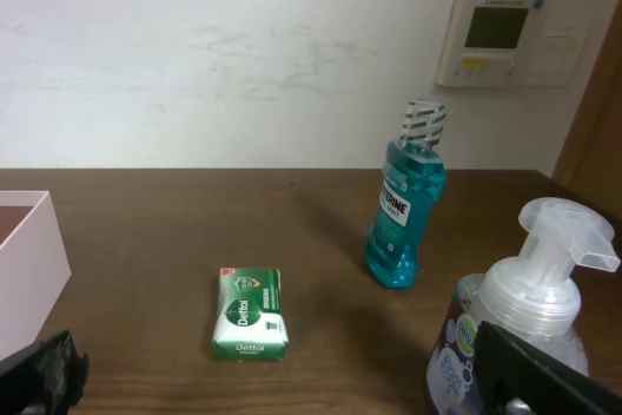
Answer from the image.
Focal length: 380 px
### how far r the fingers from the pump bottle seen at (524, 298)
(Unit: centimetres) Don't use digits.
Seventeen centimetres.

### Measure the sideways offset of the teal mouthwash bottle seen at (414, 169) from the jaws. (Unit: centimetres) Don't use digits.
Right: thirteen centimetres.

### After a 10 centimetres push forward along its pointing axis, is the end effector still shy of the teal mouthwash bottle seen at (414, 169)? (Y/N)
Y.

### How far apart sideways are the gripper tips and the green soap packet, and in what direction? (Unit: centimetres) Don't use digits.
Left: one centimetre.

